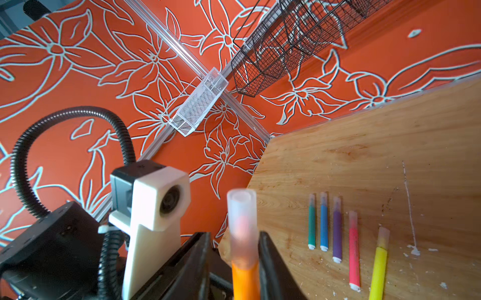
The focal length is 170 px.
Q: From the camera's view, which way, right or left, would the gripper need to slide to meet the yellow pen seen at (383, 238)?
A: Right.
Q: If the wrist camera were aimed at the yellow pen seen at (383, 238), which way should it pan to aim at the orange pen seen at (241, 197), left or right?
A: Left.
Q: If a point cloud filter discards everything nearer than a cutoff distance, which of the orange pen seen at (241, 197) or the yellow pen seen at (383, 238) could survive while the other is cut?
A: The yellow pen.
